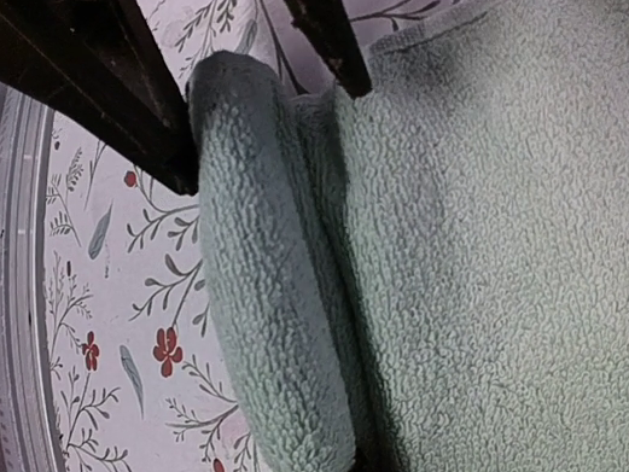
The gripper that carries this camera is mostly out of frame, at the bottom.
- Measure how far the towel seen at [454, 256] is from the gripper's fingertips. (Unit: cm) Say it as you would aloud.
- six centimetres
